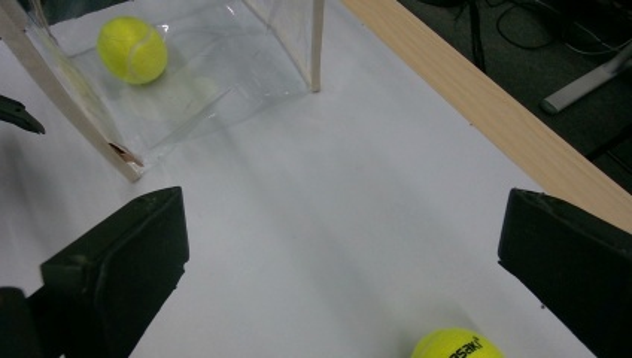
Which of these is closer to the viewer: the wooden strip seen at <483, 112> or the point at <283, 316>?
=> The point at <283, 316> is closer.
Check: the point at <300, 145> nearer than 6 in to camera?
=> no
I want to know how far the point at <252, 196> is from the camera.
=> About 313 mm from the camera.
